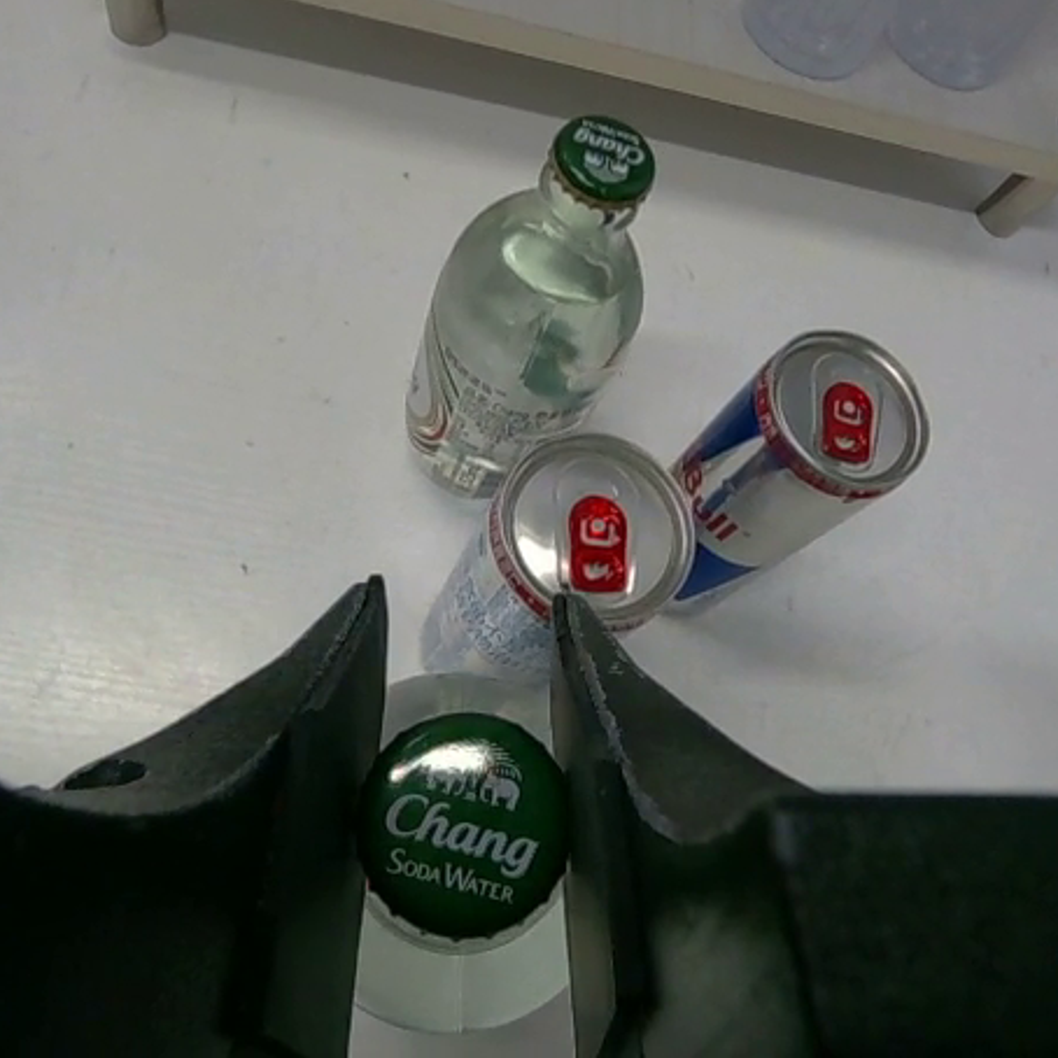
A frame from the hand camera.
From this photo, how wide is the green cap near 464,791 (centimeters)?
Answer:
The green cap near 464,791: about 2.6 centimeters.
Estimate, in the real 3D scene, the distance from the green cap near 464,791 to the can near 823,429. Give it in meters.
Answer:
roughly 0.183 meters
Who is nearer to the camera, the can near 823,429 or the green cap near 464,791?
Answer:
That would be the green cap.
